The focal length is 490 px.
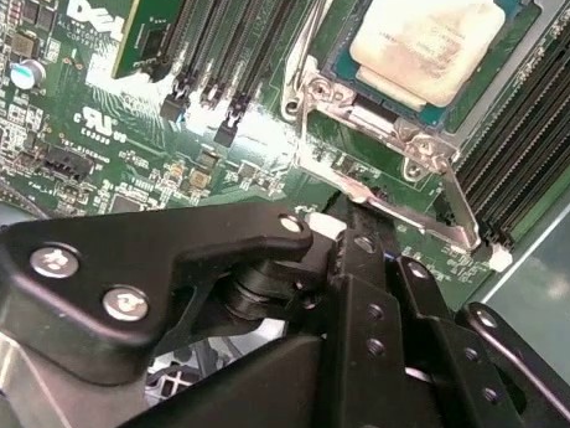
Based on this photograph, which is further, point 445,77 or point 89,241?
point 445,77

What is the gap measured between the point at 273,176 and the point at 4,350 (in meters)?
0.14

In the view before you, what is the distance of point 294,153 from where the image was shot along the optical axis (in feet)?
0.66

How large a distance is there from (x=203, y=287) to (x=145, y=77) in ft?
0.33

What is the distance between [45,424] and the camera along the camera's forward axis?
2.59 inches

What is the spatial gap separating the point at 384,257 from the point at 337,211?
0.091ft

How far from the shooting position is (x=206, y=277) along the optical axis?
9.6 centimetres

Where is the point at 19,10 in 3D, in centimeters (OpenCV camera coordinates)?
(-9.1, -6.9, 17.9)

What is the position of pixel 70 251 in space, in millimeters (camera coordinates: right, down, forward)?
(-32, 6, 75)

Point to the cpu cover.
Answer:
(426, 21)

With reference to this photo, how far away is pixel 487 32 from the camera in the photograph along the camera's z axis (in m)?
0.17

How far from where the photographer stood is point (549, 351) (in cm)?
17.6

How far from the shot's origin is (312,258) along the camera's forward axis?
0.387ft

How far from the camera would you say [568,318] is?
175 mm

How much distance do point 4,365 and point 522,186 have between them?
0.19 metres

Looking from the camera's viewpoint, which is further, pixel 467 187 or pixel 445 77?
pixel 467 187

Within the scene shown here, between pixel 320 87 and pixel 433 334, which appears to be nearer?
pixel 433 334

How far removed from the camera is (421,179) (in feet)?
0.67

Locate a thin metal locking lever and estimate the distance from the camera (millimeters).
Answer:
(462, 199), 185 millimeters
